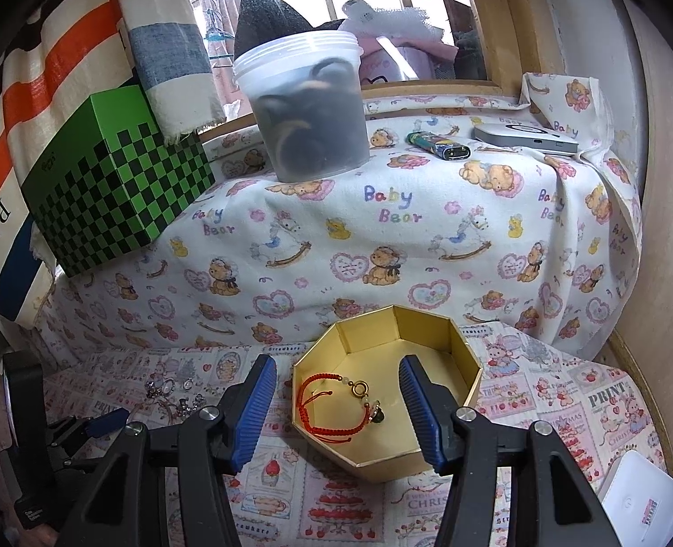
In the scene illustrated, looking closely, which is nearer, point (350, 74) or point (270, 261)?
point (350, 74)

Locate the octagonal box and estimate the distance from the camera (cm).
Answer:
[390,420], 16.6 cm

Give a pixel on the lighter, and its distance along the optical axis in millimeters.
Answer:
[437,145], 177 millimeters

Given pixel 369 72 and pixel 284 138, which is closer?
pixel 284 138

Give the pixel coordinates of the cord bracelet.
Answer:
(325, 411)

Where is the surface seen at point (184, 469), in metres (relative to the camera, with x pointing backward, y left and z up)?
(-0.048, 0.039, -0.048)

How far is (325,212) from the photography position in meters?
0.178

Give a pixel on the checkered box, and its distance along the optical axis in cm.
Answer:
(115, 203), 15.3 cm

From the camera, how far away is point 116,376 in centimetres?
25.4

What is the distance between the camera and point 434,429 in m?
0.068

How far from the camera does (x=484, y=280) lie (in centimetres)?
20.1

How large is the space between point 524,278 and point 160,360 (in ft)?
1.278

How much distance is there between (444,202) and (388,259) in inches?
2.38

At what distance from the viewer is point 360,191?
168mm

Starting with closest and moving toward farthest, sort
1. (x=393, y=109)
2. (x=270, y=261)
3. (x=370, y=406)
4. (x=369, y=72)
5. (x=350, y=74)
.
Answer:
1. (x=350, y=74)
2. (x=370, y=406)
3. (x=270, y=261)
4. (x=393, y=109)
5. (x=369, y=72)

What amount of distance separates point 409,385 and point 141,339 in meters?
0.337

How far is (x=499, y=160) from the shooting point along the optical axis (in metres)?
0.153

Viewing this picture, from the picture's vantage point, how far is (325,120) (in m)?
0.163

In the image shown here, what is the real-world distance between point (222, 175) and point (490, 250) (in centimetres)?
27.6

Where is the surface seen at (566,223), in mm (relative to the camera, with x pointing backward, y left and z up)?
(-151, -173, 41)

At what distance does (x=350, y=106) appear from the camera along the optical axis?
16.5 cm
